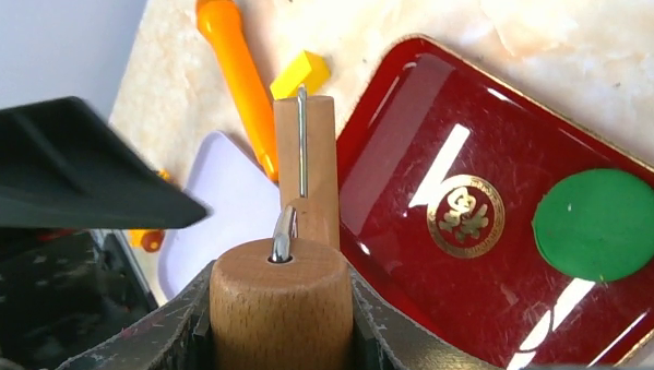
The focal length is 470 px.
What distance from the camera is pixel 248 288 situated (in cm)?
9.7

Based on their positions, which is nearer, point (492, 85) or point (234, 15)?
point (492, 85)

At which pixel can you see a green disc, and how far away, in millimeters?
[597,223], 262 millimeters

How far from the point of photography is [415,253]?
0.345 metres

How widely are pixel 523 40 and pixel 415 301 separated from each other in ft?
0.618

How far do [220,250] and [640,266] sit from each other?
38.8 cm

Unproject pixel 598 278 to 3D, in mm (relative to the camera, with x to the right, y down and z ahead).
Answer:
(145, 51, 259)

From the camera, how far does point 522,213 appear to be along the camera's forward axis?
0.975 feet

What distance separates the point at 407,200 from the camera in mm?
355

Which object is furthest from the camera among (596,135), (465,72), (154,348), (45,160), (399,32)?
(399,32)

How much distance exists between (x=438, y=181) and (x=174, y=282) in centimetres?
38.3

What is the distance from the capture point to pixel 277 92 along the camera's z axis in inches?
17.05

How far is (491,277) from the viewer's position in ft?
1.002

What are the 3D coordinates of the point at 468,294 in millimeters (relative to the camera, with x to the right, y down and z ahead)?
(93, 72, 315)

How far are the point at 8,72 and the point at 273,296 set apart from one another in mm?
794

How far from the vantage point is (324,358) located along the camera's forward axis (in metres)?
0.101

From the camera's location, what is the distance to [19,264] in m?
0.182

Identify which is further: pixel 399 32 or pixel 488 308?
pixel 399 32
